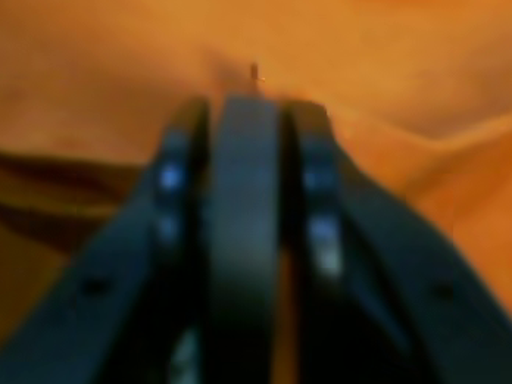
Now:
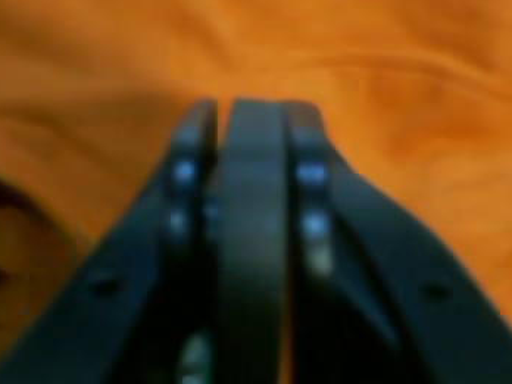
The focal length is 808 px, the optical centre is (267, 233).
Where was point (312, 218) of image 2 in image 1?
on the gripper
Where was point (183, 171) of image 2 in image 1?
on the gripper
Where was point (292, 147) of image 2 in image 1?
on the gripper
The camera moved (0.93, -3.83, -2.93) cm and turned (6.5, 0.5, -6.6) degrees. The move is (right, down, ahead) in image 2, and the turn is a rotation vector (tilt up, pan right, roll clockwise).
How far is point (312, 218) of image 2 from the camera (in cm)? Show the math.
In image 1: it moves with the camera, so can't triangulate
Depth ≈ 9.4 cm
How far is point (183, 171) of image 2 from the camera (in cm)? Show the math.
In image 1: it moves with the camera, so can't triangulate
Depth ≈ 10.1 cm
